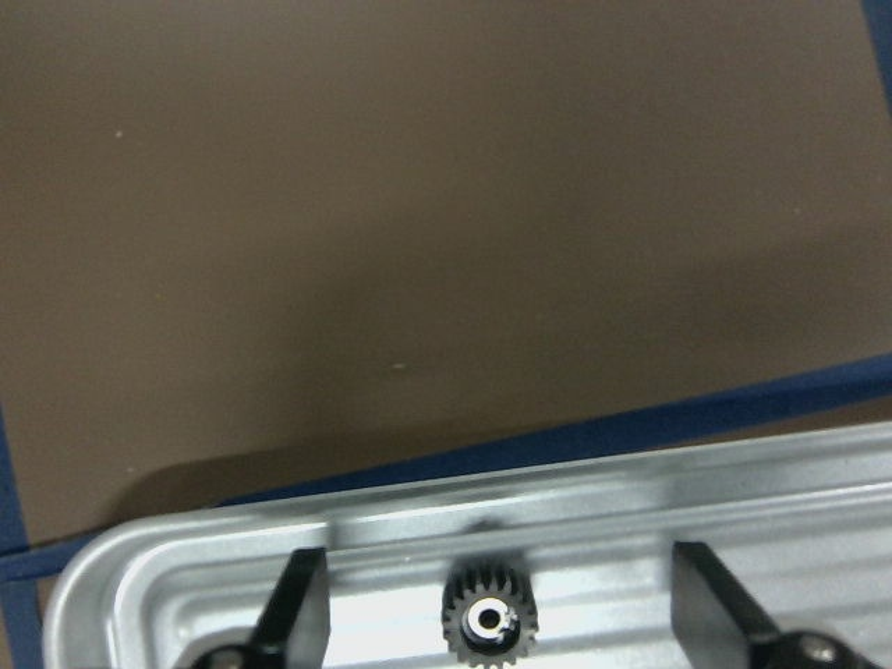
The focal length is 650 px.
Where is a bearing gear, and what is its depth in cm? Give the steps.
Pixel: (491, 619)
Endpoints: (442, 616), (537, 616)
Size in the image = 537 − 442 = 95 px
Physical size ≈ 2.2 cm
Distance = focal length × physical size / size in the image = 650 × 2.2 / 95 = 15.1 cm
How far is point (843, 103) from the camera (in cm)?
16.1
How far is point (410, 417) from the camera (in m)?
0.16
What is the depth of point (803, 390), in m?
0.16
